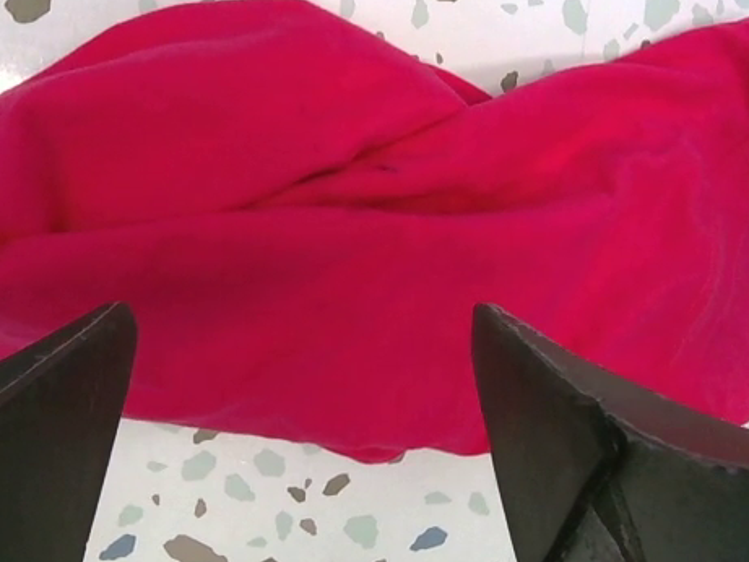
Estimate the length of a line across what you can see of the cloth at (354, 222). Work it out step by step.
Real span ≈ 16.9 cm
Edges: (344, 453), (363, 31)
Span in the image = sqrt((363 - 344)^2 + (453 - 31)^2) = 422 px
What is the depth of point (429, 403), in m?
0.26
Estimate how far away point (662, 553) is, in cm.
6.5
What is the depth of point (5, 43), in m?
0.24
